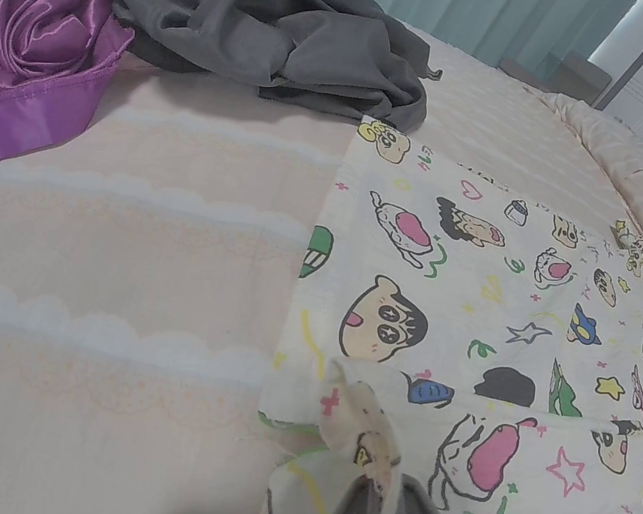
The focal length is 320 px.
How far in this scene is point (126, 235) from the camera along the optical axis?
5.68 inches

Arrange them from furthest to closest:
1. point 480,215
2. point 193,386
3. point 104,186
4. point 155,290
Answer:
point 480,215
point 104,186
point 155,290
point 193,386

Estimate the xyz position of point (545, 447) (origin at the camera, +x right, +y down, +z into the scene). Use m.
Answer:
(0.095, 0.081, 0.101)

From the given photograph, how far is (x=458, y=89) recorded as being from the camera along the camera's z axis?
508 mm

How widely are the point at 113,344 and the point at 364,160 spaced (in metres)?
0.19

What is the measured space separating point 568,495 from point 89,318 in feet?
0.71

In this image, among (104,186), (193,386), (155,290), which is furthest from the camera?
(104,186)

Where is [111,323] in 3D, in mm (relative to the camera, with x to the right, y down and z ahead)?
(-83, 23, 116)

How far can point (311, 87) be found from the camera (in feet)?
0.80

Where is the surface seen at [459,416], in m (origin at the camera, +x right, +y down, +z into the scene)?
(0.050, 0.059, 0.102)

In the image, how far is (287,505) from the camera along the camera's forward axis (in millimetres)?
82

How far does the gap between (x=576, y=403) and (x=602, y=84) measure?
1542 millimetres

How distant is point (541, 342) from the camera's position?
149mm

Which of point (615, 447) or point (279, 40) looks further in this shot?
point (279, 40)

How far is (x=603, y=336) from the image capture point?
190 millimetres

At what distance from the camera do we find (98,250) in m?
0.14

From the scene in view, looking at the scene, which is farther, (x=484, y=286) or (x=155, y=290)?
(x=484, y=286)

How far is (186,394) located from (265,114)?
0.21m

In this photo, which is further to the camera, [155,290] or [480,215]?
[480,215]

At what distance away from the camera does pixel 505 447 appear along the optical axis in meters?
0.10

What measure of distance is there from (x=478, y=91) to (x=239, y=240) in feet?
2.02

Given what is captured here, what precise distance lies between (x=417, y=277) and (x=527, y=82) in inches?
58.61

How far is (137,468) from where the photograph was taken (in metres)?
0.09
